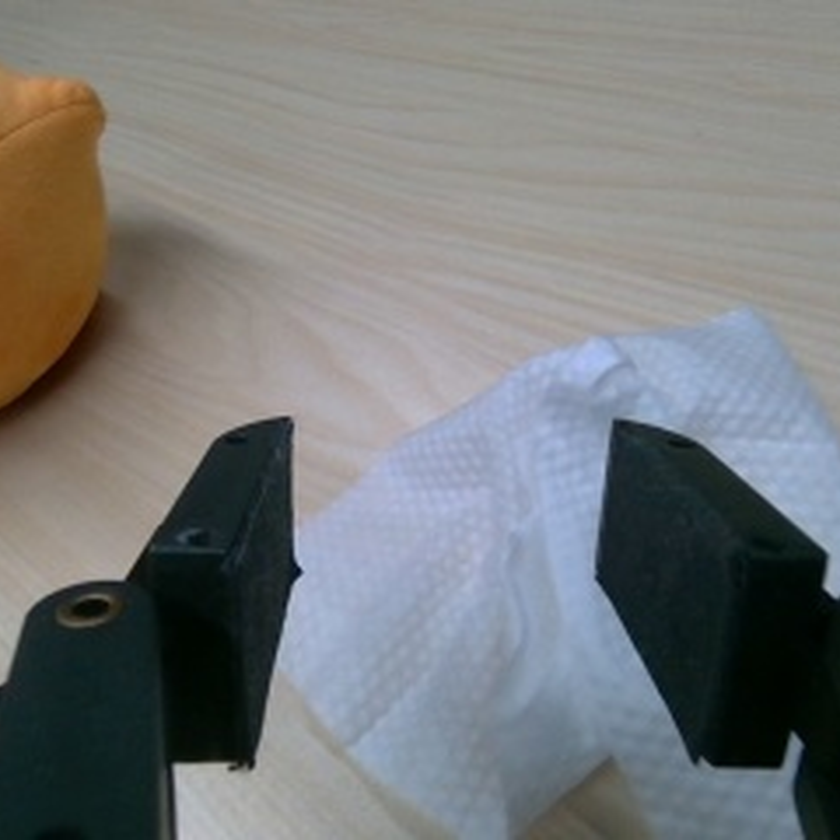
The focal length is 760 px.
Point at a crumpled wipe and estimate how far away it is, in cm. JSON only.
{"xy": [544, 558], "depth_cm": 14.4}
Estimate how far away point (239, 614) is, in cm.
7.2
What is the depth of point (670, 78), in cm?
27.2
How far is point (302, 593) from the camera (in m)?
0.17
